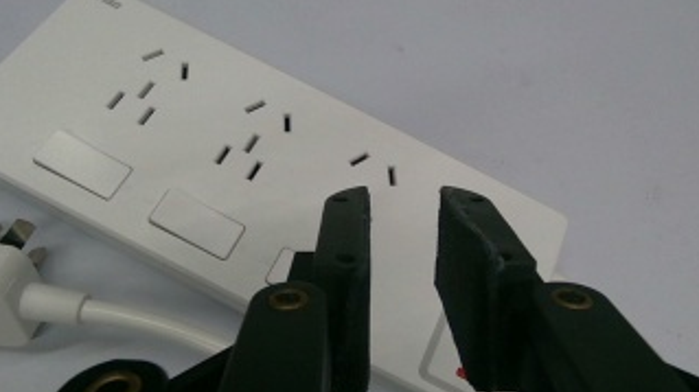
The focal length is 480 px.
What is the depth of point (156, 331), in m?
0.150
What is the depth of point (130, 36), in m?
0.180
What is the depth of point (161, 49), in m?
0.180
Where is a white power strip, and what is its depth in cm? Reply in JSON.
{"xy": [189, 152], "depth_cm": 16.7}
